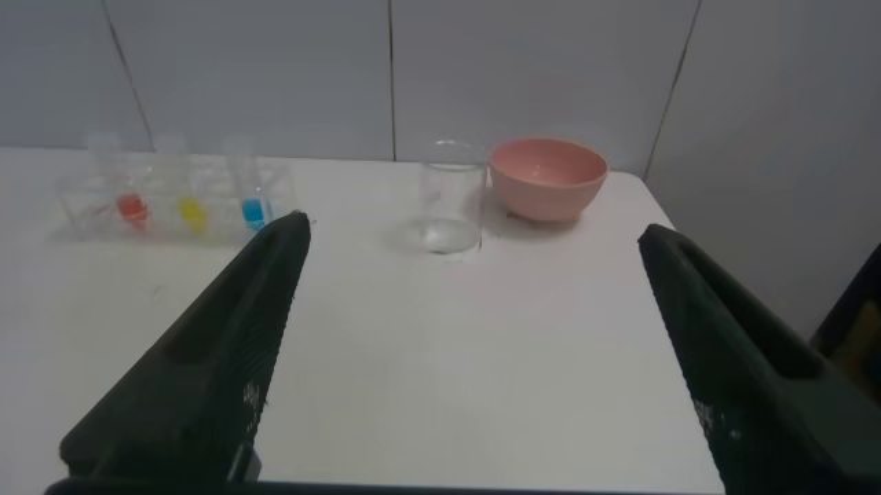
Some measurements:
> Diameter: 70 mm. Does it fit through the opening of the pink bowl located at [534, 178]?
yes
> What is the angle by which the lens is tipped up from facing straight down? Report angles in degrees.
55
